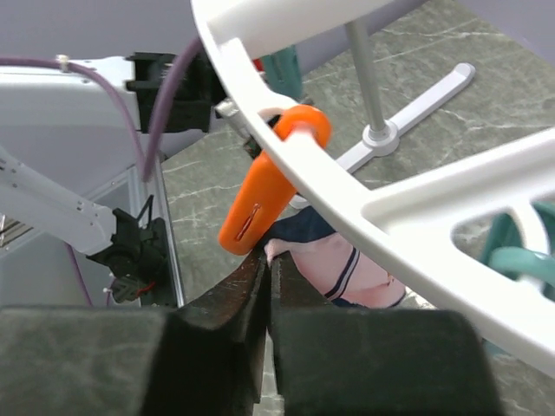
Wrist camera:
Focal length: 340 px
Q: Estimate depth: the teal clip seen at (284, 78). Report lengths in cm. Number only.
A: 26.2
